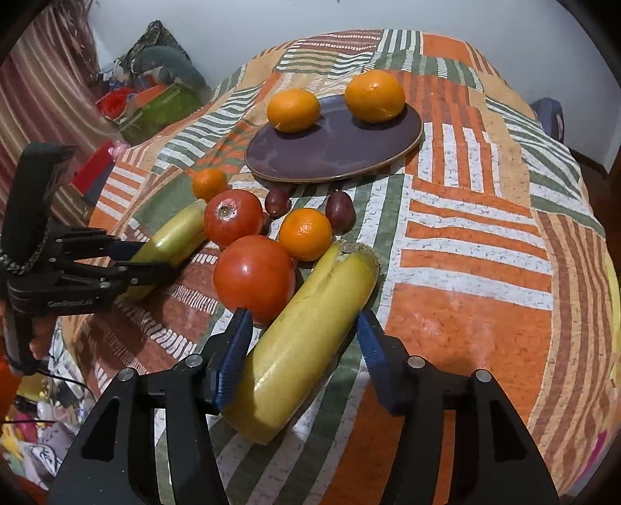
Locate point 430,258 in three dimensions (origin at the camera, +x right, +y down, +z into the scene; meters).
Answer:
(0.076, 0.001, 0.129)

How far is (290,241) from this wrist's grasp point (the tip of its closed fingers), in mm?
49

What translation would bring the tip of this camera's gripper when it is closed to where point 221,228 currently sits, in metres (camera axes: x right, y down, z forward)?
(-0.057, -0.056, 0.028)

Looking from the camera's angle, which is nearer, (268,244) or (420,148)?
(268,244)

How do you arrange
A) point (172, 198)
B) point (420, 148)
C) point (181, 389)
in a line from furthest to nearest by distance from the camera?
point (172, 198), point (420, 148), point (181, 389)

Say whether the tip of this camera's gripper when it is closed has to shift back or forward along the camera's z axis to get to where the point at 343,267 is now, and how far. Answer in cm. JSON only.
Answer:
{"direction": "back", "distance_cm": 1.9}

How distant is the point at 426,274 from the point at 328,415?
0.305ft

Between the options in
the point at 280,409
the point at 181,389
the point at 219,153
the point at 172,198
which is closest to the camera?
the point at 181,389

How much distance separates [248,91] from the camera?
1.383 feet

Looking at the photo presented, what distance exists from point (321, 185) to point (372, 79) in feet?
0.44

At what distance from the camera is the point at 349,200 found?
0.16 meters

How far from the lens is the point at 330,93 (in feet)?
1.03

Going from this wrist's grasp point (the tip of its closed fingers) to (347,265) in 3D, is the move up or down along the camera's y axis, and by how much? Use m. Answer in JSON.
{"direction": "up", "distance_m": 0.033}

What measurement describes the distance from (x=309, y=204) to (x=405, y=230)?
0.246ft

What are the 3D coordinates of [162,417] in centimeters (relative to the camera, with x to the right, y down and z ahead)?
(-8.4, 9.5, 10.0)

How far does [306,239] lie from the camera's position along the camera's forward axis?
0.14 metres

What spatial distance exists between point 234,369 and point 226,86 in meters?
0.64

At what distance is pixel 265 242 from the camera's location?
0.13m

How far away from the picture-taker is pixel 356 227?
15.8 centimetres

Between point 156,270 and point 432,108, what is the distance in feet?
1.10

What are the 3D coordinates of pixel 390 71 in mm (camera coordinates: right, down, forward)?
(145, -311, 292)

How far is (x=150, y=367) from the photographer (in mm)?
127

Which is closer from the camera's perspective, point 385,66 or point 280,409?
point 280,409

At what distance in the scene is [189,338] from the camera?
0.466 ft

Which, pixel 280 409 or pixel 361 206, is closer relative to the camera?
pixel 280 409

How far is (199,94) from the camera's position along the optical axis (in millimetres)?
1249

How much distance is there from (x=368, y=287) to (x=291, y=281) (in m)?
0.04
